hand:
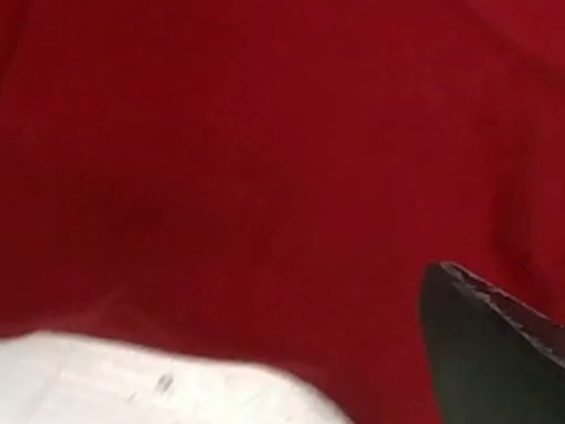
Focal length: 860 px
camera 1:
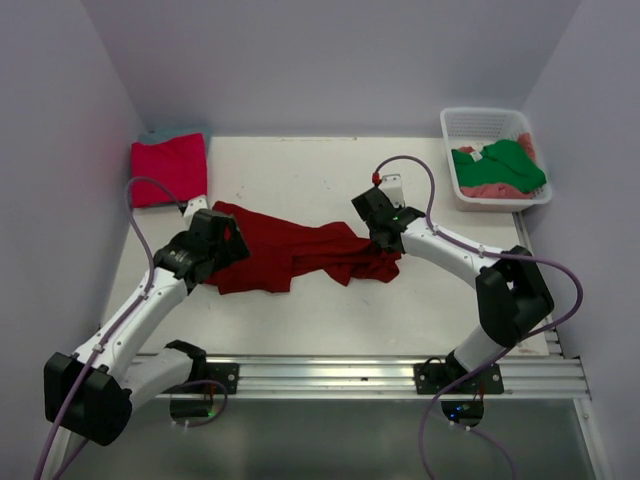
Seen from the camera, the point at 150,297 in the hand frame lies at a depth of 0.246 meters.
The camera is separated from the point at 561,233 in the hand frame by 0.272 meters.
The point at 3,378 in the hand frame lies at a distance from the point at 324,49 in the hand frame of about 0.138 meters.
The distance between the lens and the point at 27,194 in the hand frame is 0.229 meters.
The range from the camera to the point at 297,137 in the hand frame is 0.246 meters.
